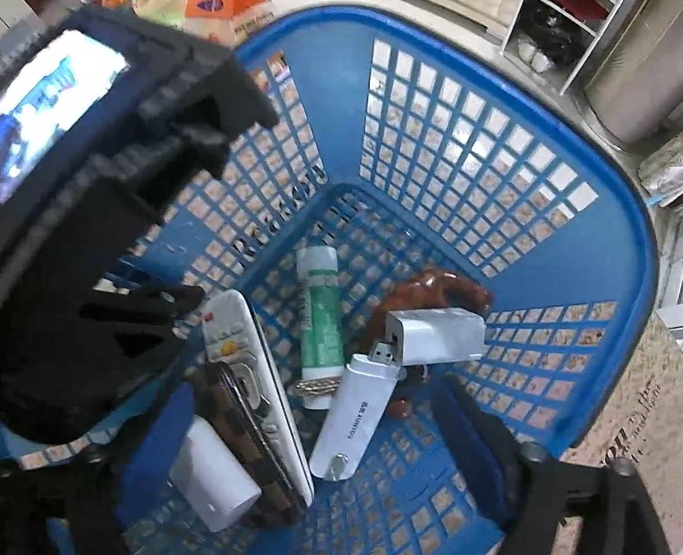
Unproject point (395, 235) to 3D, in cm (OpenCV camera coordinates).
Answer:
(3.6, -2.8, 22.8)

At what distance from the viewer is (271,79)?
14.8 cm

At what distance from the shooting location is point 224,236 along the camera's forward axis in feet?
0.674

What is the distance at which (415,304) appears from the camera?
21.5cm

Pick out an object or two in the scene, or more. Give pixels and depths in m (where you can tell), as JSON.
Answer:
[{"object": "white stick", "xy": [357, 414], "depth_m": 0.182}, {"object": "remote", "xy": [255, 383], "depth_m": 0.199}, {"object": "blue basket", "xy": [615, 262]}, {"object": "wallet", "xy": [248, 439], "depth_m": 0.178}]

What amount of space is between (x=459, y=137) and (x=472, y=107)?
22mm

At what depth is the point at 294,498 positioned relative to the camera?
0.172m

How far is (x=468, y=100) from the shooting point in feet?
0.407

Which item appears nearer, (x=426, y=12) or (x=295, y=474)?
(x=295, y=474)

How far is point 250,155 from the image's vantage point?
17.7 centimetres

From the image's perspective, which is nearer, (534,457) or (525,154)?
(534,457)

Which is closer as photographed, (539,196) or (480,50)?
(539,196)

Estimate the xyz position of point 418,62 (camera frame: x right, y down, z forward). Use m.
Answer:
(0.034, -0.089, 0.124)

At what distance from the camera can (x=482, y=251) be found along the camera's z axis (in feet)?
0.657

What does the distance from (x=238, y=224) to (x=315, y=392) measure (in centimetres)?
11.2

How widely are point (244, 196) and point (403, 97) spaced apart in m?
0.106

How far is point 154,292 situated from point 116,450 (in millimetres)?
126

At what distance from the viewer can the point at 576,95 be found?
1.087 metres
